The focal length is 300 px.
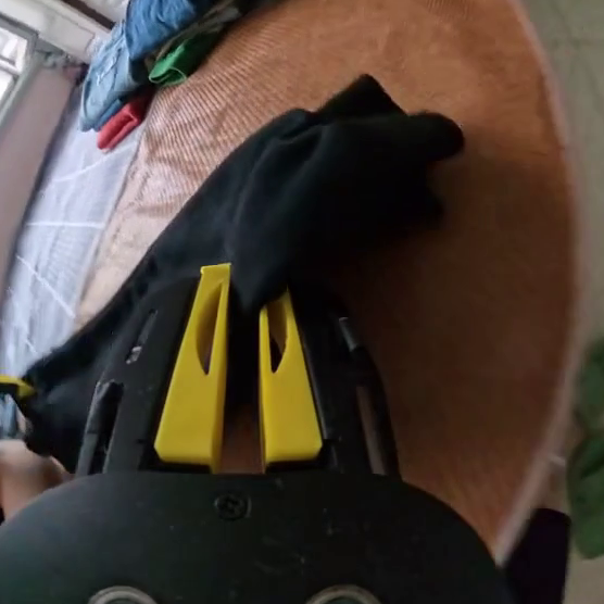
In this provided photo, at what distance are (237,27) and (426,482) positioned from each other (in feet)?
2.301

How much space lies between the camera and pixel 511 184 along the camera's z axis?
0.564ft

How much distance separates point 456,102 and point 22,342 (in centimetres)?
129.1

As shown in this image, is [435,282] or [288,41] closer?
[435,282]

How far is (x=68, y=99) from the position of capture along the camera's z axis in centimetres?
132.1

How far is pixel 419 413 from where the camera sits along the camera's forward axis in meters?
0.180

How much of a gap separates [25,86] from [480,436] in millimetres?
2426

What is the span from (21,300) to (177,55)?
1.165 metres

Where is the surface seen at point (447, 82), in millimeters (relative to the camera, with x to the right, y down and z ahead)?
(131, -180, 203)

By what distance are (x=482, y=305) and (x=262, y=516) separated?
17.6 cm

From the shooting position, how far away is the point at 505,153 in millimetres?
175

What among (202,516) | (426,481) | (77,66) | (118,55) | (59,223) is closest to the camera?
(202,516)

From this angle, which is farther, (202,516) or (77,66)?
(77,66)

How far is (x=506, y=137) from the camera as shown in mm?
175

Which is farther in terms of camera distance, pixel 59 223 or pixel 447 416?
pixel 59 223

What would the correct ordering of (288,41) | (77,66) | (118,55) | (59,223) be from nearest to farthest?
(288,41), (118,55), (59,223), (77,66)

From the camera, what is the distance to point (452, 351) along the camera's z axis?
0.178 metres

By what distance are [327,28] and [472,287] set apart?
1.187ft

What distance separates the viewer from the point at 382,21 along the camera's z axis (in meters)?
0.248

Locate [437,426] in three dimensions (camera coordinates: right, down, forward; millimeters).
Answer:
(84, 76, 173)

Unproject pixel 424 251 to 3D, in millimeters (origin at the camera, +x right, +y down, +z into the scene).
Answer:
(83, -32, 198)

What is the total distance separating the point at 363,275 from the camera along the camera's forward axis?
0.218 m

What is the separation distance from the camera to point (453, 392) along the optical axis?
17.2 centimetres
